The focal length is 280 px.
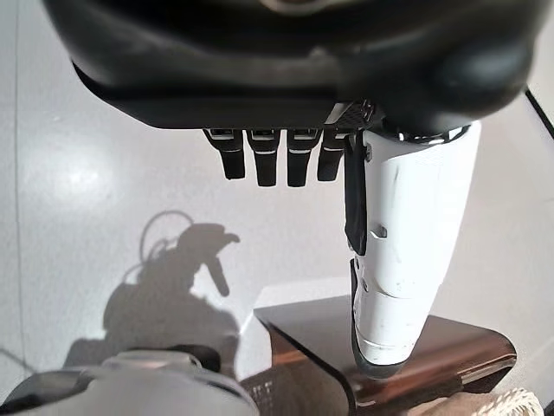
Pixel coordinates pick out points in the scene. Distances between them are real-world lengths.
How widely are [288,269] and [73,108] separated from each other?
58.2 cm

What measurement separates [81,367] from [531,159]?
1419 mm

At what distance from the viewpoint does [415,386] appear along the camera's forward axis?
0.308 m

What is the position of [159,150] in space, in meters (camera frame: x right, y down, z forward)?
(-0.276, -0.119, 0.631)

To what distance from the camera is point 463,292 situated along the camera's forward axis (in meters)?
0.773

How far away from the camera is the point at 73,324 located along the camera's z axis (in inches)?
19.34

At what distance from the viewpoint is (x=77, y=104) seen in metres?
0.601

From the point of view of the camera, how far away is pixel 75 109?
59.7cm

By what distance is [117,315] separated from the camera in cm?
51.5

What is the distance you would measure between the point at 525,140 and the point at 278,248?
1037 mm

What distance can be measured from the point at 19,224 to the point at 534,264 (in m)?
1.342

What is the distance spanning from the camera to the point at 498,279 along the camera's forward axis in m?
0.820

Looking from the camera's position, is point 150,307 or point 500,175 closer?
point 150,307

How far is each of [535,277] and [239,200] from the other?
0.950 meters

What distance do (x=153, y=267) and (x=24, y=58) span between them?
52.4 centimetres

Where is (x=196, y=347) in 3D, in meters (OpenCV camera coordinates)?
(-0.165, 0.276, 0.539)

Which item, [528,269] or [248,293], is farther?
[528,269]

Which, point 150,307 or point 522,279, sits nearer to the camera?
point 150,307

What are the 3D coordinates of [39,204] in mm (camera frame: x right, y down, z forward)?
(-457, 3, 527)

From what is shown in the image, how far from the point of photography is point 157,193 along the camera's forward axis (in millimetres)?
603

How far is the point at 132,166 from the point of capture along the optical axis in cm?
60.2
